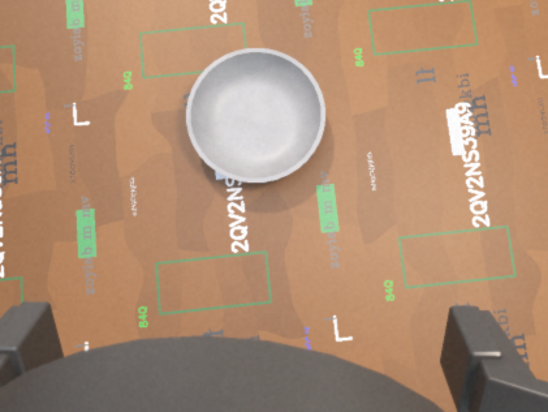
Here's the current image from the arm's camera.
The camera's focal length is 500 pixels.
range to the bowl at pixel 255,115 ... 35.7 centimetres
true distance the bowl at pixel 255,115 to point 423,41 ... 13.5 centimetres
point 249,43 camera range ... 37.0 centimetres
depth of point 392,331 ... 33.7 centimetres
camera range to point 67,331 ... 34.3 centimetres
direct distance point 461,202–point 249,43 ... 19.0 centimetres
